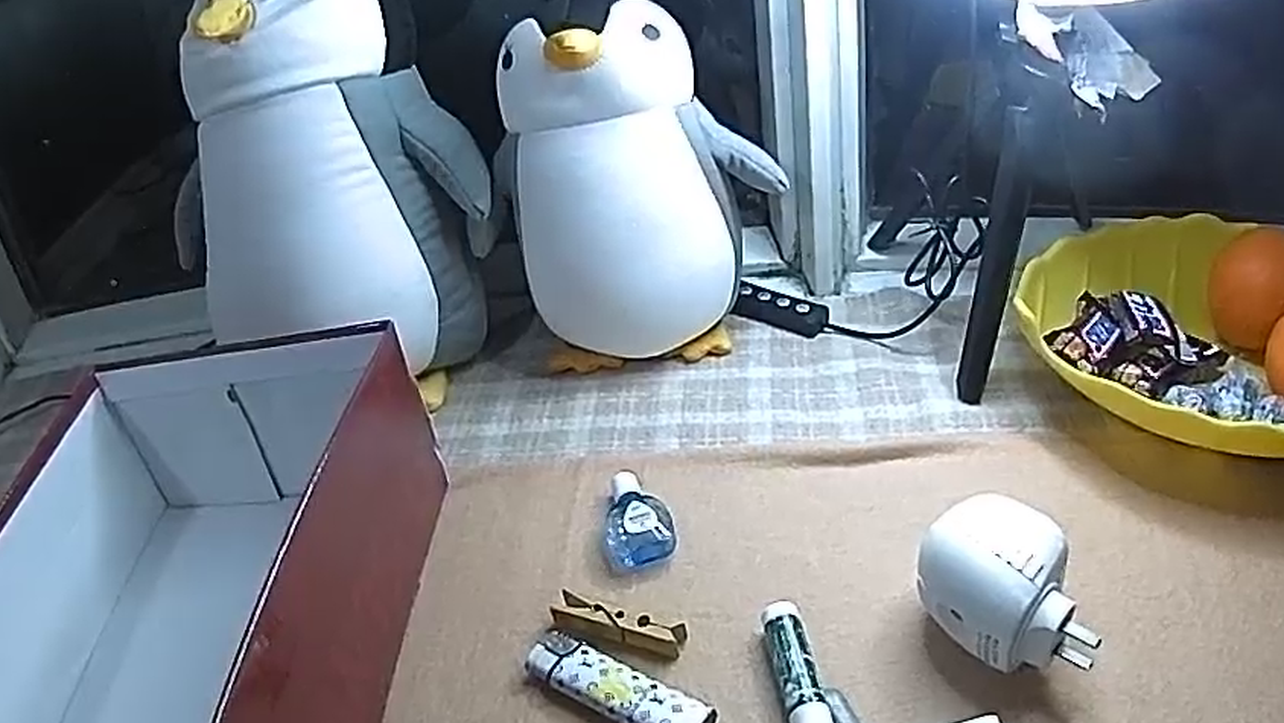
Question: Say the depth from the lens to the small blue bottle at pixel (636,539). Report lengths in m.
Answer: 0.420 m

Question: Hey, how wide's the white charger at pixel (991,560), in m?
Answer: 0.056 m

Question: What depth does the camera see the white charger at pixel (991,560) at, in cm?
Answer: 34.9 cm

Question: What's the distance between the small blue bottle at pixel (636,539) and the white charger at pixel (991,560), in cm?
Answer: 15.9 cm

